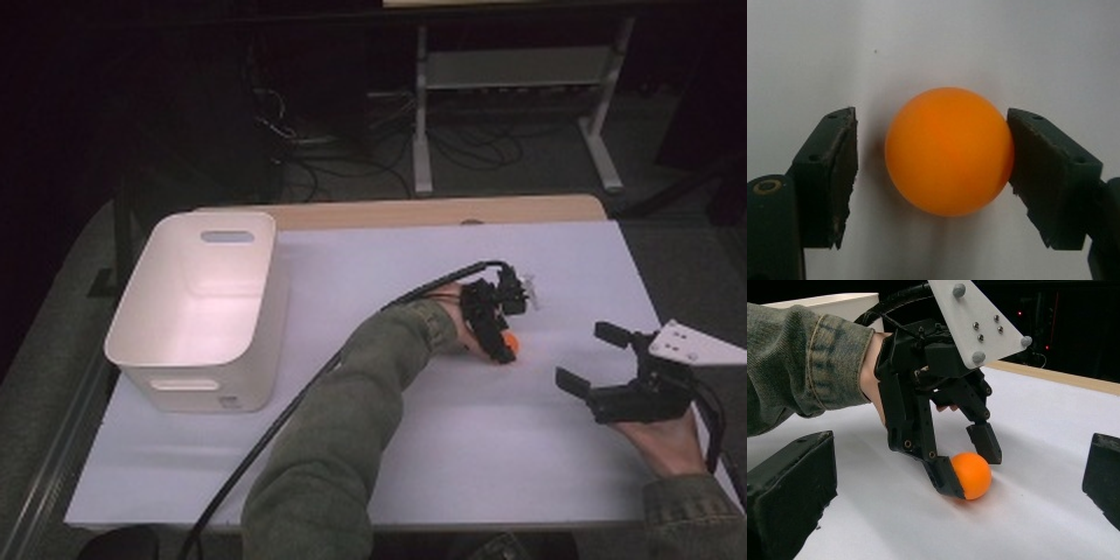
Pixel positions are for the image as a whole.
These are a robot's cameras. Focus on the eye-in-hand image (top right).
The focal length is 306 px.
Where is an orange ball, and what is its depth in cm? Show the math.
Position in the image: (948, 151)
Edges: (903, 106), (994, 196)
Size in pixels = √((994 − 903)² + (196 − 106)²) = 128 px
Physical size ≈ 3.4 cm
Distance from the camera = focal length × physical size / size in pixels = 306 × 3.4 / 128 = 8.1 cm
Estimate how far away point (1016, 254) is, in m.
0.111
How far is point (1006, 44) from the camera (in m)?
0.122
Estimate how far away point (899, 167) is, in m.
0.092
